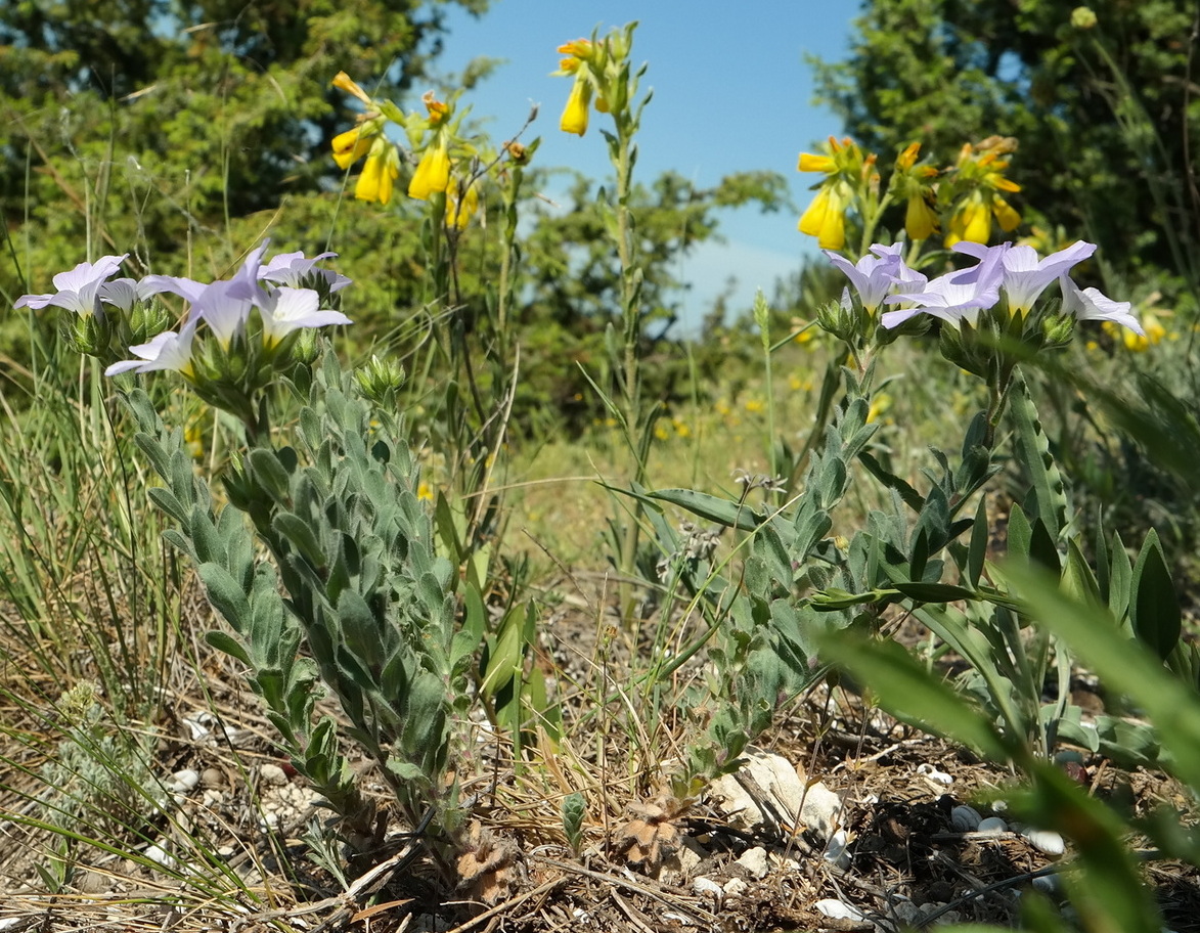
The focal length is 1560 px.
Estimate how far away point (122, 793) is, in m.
0.455
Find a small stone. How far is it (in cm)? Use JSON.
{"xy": [781, 794], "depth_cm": 44.5}
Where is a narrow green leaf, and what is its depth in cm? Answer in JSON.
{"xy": [915, 692], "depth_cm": 24.3}
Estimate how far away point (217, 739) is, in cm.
50.1
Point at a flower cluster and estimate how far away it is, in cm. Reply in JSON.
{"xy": [215, 308], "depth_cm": 32.8}
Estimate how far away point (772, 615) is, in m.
0.389
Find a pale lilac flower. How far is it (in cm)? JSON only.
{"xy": [1031, 269], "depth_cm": 36.9}
